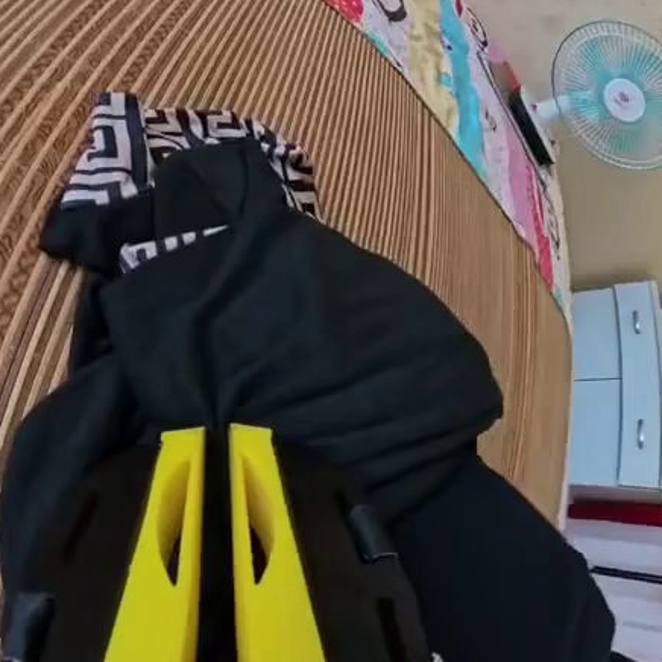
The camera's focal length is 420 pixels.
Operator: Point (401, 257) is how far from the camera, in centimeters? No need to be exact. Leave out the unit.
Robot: 47
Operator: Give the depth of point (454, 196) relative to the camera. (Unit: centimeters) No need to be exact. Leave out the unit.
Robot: 62
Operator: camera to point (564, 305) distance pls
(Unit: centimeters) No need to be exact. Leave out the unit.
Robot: 105
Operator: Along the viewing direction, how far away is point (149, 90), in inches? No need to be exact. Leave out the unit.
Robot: 11
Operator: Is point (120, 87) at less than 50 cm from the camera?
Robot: yes
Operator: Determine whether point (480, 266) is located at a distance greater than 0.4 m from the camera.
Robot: yes
